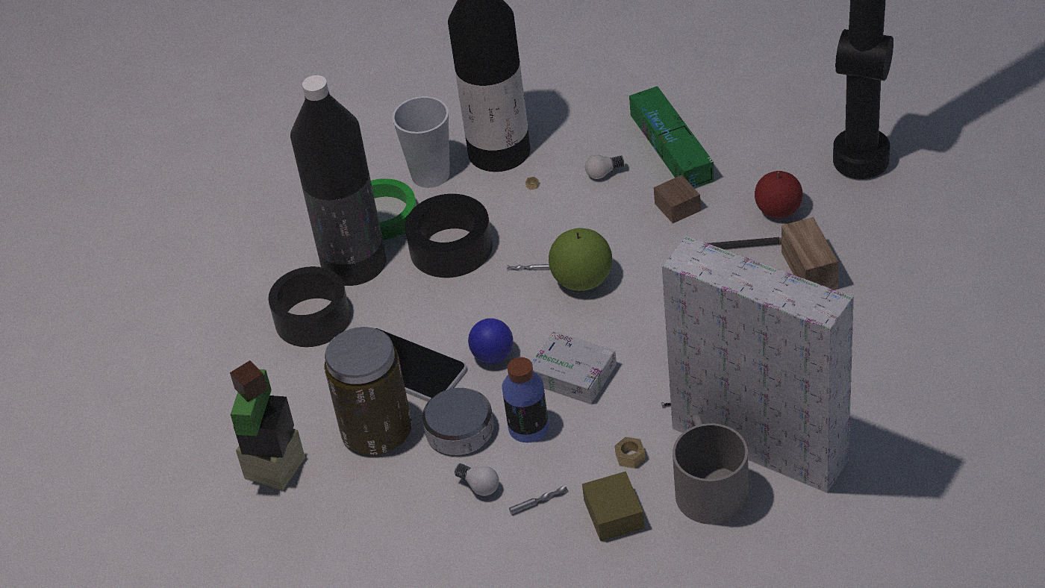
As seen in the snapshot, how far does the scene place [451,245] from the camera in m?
2.624

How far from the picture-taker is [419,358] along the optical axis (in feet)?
8.343

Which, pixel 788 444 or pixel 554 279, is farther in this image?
pixel 554 279

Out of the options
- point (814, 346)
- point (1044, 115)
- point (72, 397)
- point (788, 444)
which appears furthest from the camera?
point (1044, 115)

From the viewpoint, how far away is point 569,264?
8.398ft

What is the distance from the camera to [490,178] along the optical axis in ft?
9.119

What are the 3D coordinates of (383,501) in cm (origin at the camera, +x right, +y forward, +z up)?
(-16.6, 239.6, -24.8)

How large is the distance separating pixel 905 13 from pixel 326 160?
0.951m

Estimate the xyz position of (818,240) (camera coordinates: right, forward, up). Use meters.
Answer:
(0.377, 2.562, 0.068)

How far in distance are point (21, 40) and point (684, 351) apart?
132.5 centimetres

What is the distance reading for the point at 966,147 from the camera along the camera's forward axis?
2.732 metres

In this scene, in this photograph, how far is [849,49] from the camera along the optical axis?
2.576 metres

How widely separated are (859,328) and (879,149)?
300mm

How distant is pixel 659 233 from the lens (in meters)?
2.672

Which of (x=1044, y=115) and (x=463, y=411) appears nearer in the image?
(x=463, y=411)

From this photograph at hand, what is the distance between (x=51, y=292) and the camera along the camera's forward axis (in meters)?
2.705

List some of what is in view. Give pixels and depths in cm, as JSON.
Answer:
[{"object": "bulb", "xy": [602, 165], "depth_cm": 273.6}, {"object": "block", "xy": [248, 380], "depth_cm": 231.8}]

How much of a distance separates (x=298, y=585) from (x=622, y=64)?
0.989m
